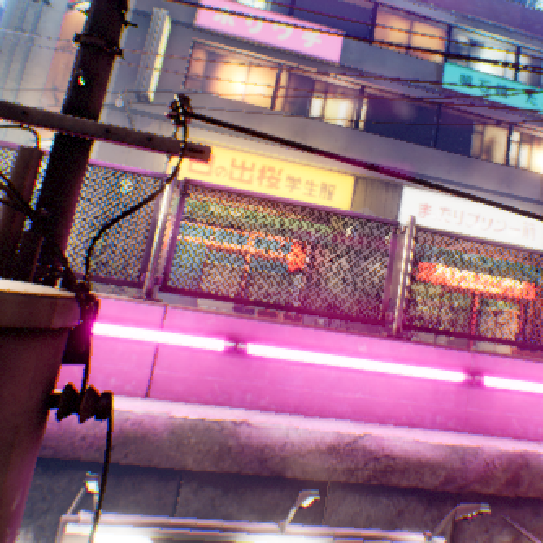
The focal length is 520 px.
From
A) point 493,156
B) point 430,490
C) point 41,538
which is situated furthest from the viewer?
point 493,156

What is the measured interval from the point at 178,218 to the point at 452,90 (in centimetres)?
1412

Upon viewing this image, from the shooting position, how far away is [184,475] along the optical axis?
4520 mm

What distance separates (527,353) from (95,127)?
16373 millimetres

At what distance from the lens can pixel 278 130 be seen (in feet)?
51.5

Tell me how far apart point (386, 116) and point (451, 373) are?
44.5 feet

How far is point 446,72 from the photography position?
16.3 meters

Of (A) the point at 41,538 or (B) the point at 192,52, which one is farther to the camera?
(B) the point at 192,52

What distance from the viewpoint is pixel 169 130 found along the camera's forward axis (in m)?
15.3

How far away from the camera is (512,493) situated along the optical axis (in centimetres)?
466

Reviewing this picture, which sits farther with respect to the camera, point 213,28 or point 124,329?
point 213,28

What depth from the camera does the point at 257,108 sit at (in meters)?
15.6

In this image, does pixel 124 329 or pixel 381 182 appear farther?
pixel 381 182

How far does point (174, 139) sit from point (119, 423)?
235 cm

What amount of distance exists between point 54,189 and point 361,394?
3.31 m

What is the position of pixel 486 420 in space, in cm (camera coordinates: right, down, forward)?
(218, 147, 520)

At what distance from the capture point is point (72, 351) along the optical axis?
258cm

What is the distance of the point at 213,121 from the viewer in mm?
3113

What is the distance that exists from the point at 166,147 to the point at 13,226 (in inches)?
34.6

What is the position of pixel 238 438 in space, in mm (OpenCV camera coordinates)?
(-228, 1287, 4402)

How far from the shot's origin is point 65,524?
3.83m

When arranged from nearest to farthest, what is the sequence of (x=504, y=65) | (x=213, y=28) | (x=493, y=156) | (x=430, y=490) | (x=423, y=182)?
(x=423, y=182) → (x=430, y=490) → (x=504, y=65) → (x=213, y=28) → (x=493, y=156)

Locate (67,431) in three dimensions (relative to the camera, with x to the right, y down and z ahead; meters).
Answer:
(-1.46, 1.14, 4.27)
